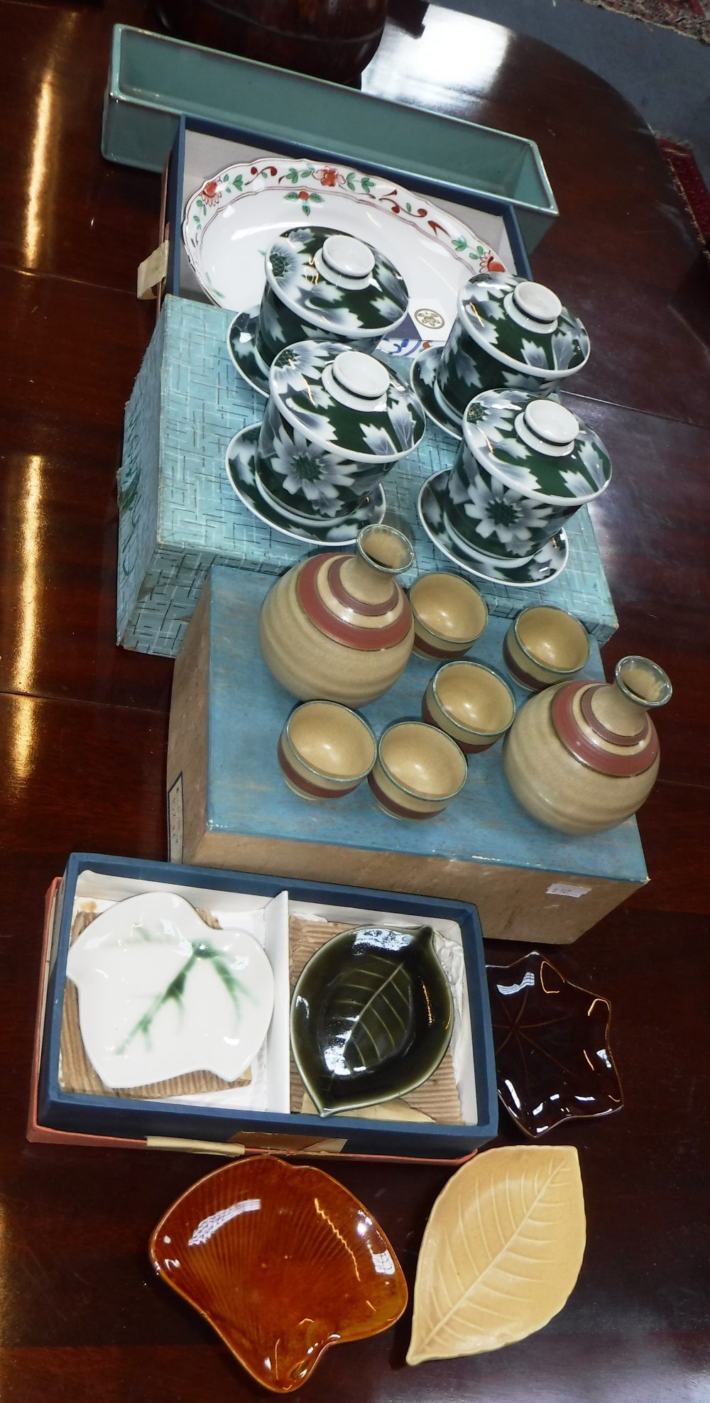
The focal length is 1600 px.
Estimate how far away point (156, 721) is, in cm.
97.5
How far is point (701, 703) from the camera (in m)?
1.118
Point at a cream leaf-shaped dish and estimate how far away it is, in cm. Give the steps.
Location: (500, 1252)
Endpoints: (435, 1358), (561, 1145)
Apparent size = sqrt((561 - 435)**2 + (1358 - 1145)**2) = 247 px
Physical size ~ 12.4 cm
Distance from the camera = focal length * physical size / apparent size = 1600 * 12.4 / 247 = 80.3 cm
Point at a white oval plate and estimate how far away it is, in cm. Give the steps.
Location: (331, 204)
Endpoints: (185, 209), (503, 265)
Apparent size = sqrt((503 - 185)**2 + (265 - 209)**2) = 323 px
Physical size ~ 25.1 cm
Distance from the camera = focal length * physical size / apparent size = 1600 * 25.1 / 323 = 124.3 cm
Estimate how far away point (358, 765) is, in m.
0.862
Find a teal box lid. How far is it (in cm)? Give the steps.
Location: (354, 823)
Endpoints: (173, 701), (615, 904)
Apparent size = sqrt((615 - 173)**2 + (904 - 701)**2) = 486 px
Physical size ~ 26.6 cm
Distance from the camera = focal length * physical size / apparent size = 1600 * 26.6 / 486 = 87.6 cm
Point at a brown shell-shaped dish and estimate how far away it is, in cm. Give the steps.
Location: (280, 1264)
Endpoints: (170, 1208), (392, 1323)
Apparent size = sqrt((392 - 170)**2 + (1323 - 1208)**2) = 250 px
Physical size ~ 11.9 cm
Distance from the camera = focal length * physical size / apparent size = 1600 * 11.9 / 250 = 76.2 cm
